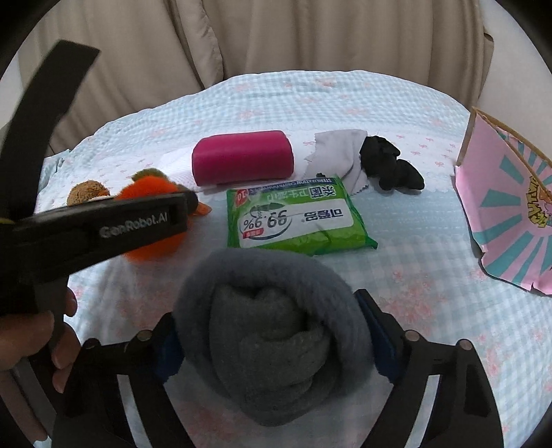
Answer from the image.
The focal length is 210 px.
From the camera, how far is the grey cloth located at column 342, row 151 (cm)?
23.3 cm or so.
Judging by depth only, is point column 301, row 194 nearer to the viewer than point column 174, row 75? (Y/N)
Y.
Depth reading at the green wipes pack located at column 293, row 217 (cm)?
Around 16.3 cm.
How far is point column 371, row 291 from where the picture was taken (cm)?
13.7 cm.
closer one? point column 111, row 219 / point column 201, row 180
That's point column 111, row 219.
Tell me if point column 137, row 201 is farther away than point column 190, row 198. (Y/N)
N.
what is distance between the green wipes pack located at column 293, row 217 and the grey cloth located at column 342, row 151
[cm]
Approximately 12.9 cm.
